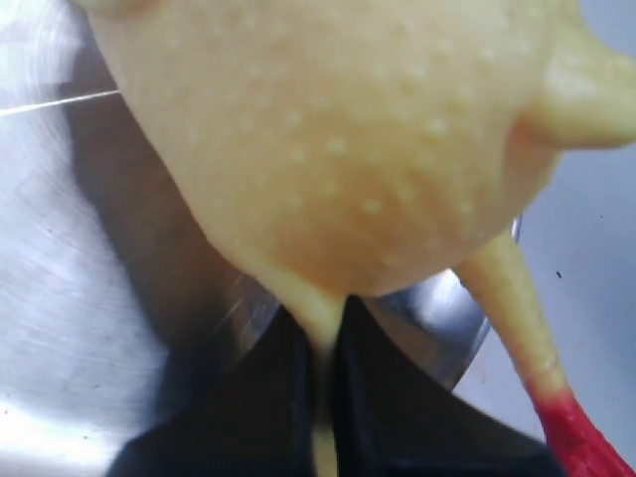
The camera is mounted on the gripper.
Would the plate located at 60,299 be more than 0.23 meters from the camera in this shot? Nope.
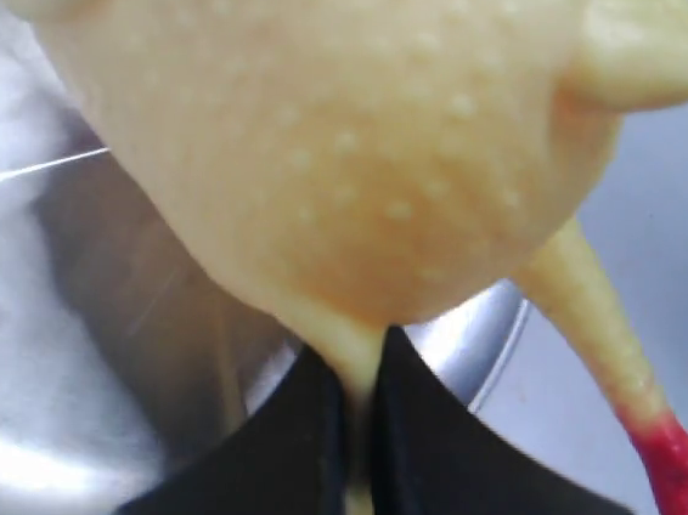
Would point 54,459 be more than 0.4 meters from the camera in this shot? Nope.
